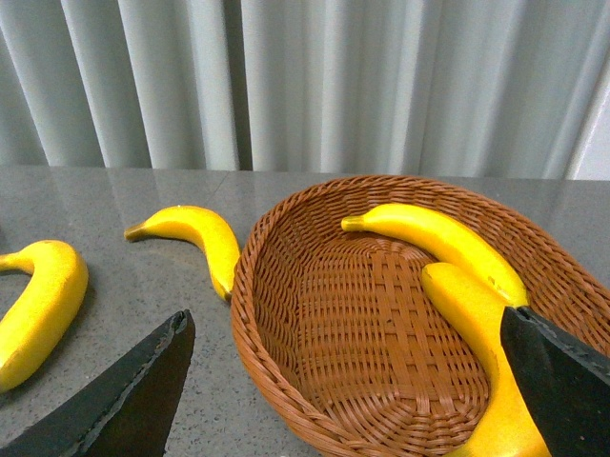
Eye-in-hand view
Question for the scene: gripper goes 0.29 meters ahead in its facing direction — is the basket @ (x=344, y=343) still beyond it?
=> no
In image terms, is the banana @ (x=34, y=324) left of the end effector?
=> yes
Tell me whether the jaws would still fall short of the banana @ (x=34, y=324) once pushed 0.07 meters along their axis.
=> yes
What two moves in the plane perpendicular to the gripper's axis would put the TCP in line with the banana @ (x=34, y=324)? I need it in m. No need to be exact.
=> 0.21 meters to the left and 0.12 meters down
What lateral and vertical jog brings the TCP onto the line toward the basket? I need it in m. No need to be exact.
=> 0.02 meters to the right and 0.14 meters down
